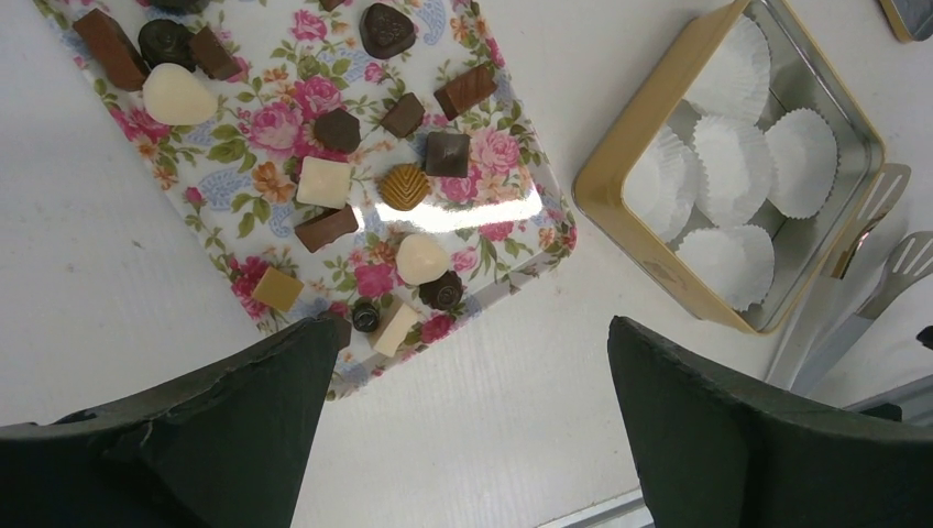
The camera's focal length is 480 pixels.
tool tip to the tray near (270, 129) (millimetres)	205
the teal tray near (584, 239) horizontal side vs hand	No teal tray visible.
